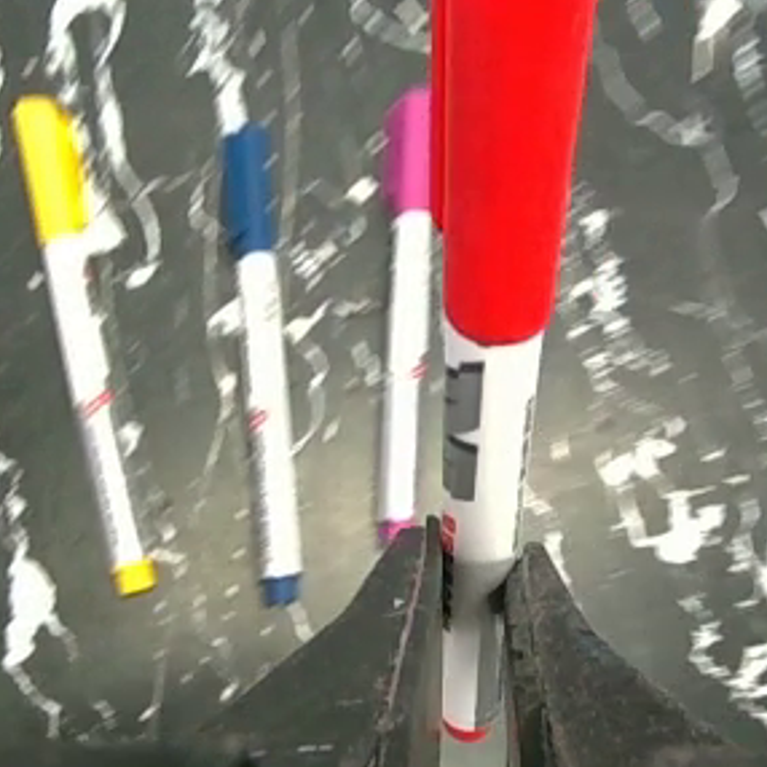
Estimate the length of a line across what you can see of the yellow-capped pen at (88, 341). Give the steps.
Actual size ≈ 14.2 cm
Edge pixels: (37, 98), (142, 591)
Size in the image = √((142 - 37)² + (591 - 98)²) = 504 px
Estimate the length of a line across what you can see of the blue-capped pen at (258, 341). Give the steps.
Actual size ≈ 13.9 cm
Edge pixels: (242, 127), (279, 603)
Size in the image = √((279 - 242)² + (603 - 127)²) = 477 px
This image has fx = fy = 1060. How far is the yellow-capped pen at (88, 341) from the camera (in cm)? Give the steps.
Depth = focal length × actual size / size in the image = 1060 × 14.2 / 504 = 29.9 cm
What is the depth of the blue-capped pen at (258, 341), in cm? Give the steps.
Depth = focal length × actual size / size in the image = 1060 × 13.9 / 477 = 30.9 cm
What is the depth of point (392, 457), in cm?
30.4
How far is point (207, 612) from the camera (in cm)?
29.1
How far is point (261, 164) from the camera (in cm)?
30.9
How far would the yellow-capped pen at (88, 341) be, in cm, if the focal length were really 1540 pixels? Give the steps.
Depth = focal length × actual size / size in the image = 1540 × 14.2 / 504 = 43.4 cm
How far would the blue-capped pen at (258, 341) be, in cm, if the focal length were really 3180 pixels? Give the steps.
Depth = focal length × actual size / size in the image = 3180 × 13.9 / 477 = 92.7 cm
